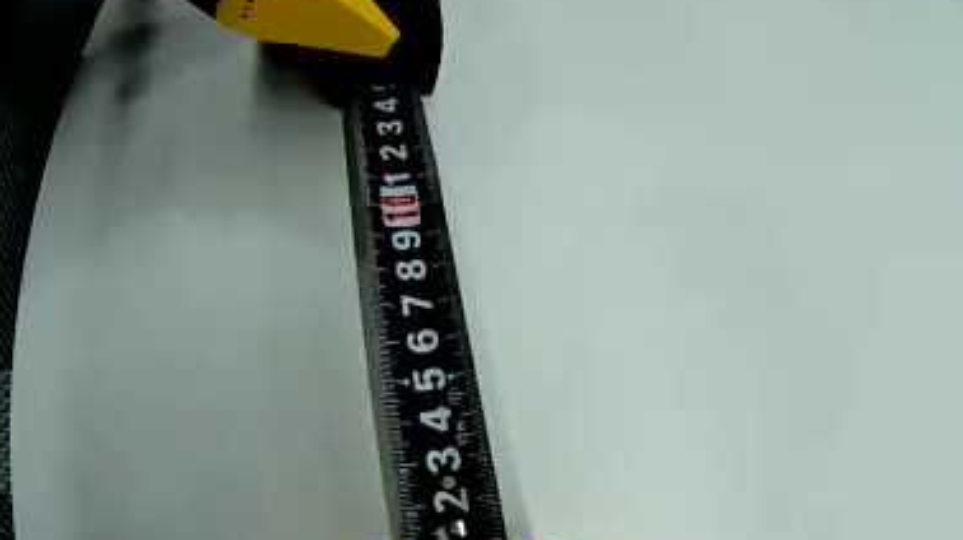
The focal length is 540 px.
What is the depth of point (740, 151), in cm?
17.0
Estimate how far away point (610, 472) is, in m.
0.130
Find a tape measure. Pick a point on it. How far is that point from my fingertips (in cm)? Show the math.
Where the fingertips would meet: pixel (482, 527), depth ≈ 12.5 cm
Tape measure: pixel (424, 375), depth ≈ 12.1 cm
Ahead = object depth - fingertip depth = 12.1 - 12.5 = -0.4 cm
Right of the fingertips ≈ -1.4 cm
Down from the fingertips ≈ -4.0 cm
Distance = √(ahead² + right² + down²) = √((-0.4)² + (-1.4)² + (-4.0)²) = 4.3 cm
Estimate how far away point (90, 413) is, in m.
0.132
